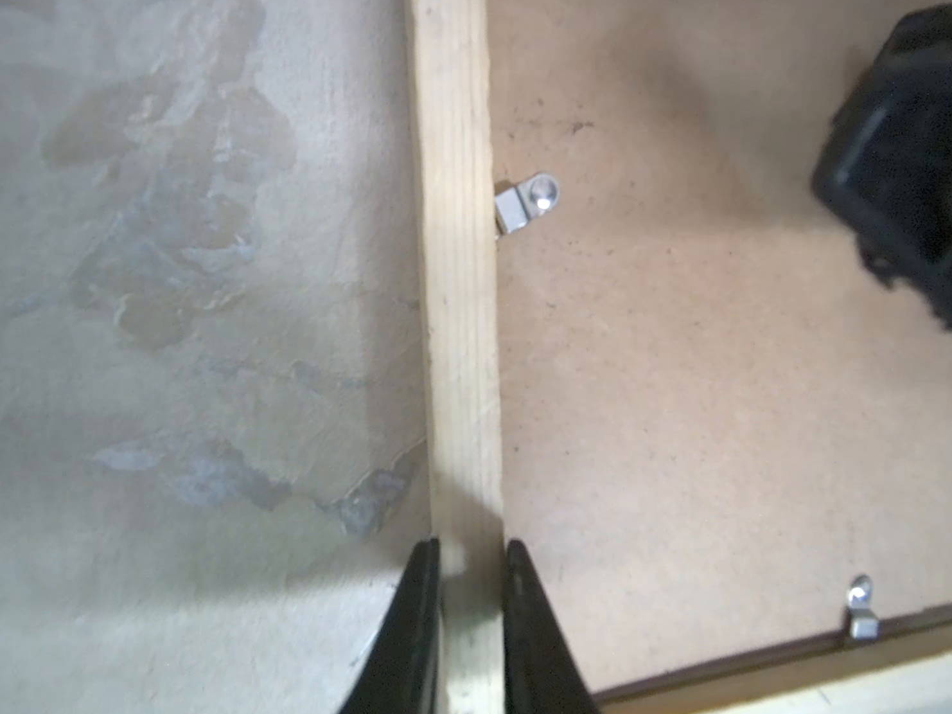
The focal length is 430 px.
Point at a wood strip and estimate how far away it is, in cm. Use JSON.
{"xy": [469, 681], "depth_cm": 9.4}
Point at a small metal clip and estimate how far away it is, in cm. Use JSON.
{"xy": [863, 623], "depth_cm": 12.8}
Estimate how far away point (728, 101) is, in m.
0.107
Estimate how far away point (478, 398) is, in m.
0.093
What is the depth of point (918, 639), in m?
0.129
